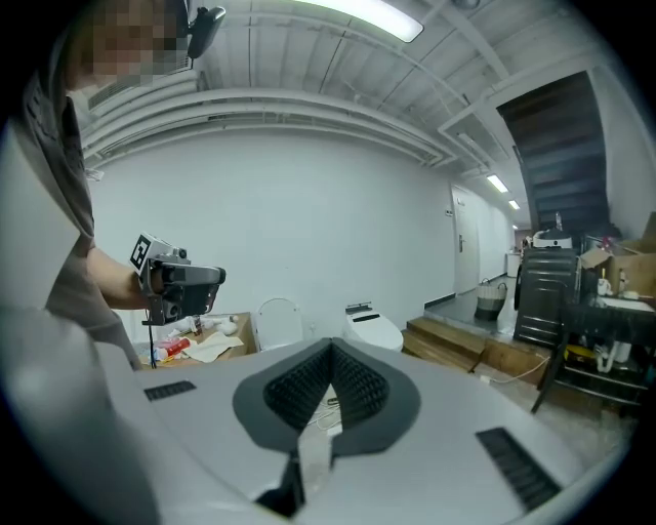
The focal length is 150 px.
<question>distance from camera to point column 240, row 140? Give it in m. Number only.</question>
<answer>1.21</answer>
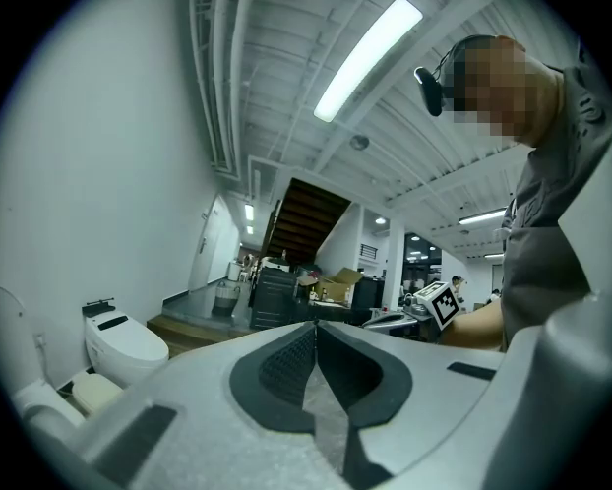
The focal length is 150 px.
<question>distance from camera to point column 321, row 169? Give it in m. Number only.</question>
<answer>2.10</answer>
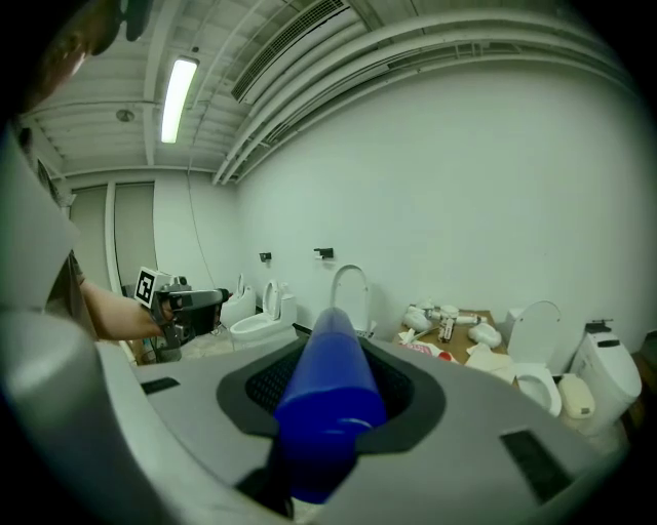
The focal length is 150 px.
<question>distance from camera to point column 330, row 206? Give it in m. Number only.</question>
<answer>1.40</answer>
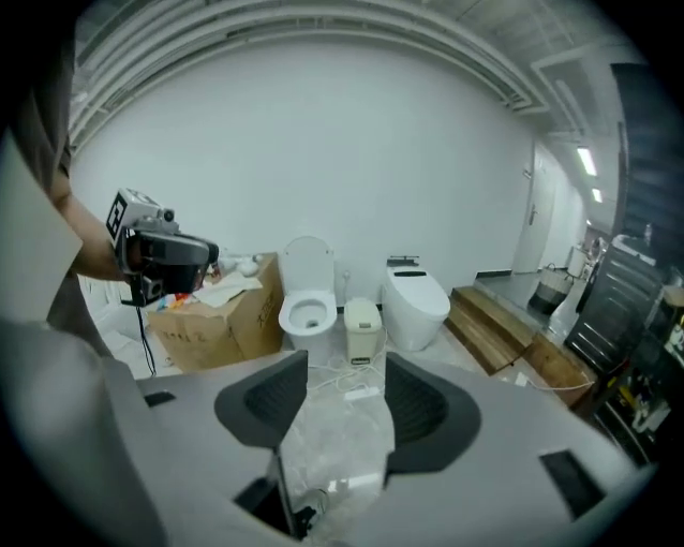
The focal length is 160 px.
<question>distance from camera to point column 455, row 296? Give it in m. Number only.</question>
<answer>1.60</answer>
